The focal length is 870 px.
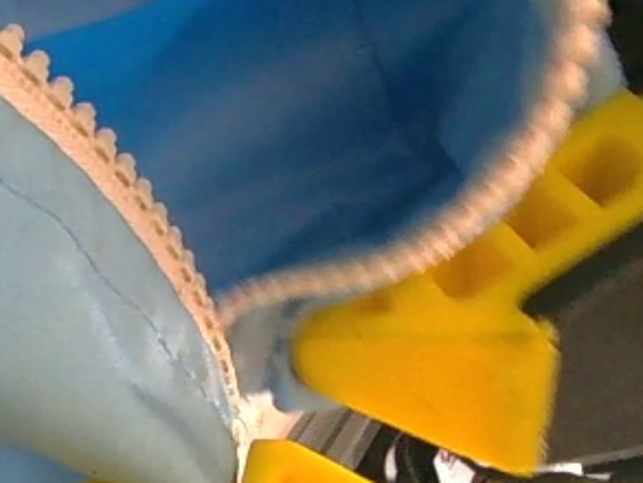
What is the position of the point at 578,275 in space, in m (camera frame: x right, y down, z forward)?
(0.034, 0.004, 0.120)

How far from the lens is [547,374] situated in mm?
126

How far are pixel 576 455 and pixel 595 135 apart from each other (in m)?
0.052

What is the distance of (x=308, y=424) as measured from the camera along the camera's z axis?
0.358 metres

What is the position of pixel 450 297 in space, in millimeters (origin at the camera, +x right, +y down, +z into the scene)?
(18, 8, 126)

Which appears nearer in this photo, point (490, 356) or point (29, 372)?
point (29, 372)

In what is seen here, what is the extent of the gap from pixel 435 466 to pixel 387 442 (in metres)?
0.049

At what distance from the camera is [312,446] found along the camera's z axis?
0.358 metres

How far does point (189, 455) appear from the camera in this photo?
82 millimetres

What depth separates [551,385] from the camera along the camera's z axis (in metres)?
0.129

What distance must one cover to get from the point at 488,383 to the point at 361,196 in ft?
0.106

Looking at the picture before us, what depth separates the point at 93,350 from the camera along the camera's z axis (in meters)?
0.075

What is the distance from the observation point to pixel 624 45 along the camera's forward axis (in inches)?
5.69

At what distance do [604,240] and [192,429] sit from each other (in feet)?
0.216

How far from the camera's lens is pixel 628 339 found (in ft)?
0.426
